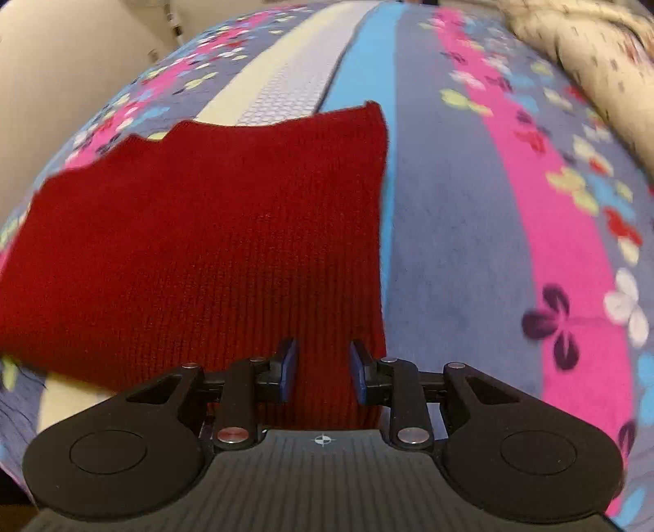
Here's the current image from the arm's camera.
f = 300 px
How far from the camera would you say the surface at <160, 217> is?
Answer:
Approximately 24.1 cm.
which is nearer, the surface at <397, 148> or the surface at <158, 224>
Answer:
The surface at <158, 224>.
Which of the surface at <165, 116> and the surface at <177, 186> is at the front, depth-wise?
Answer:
The surface at <177, 186>.
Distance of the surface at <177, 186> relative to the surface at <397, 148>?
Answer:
Approximately 22.5 cm.
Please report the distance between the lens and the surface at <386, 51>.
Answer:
Approximately 49.9 cm.
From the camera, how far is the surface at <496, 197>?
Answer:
Approximately 25.0 cm.
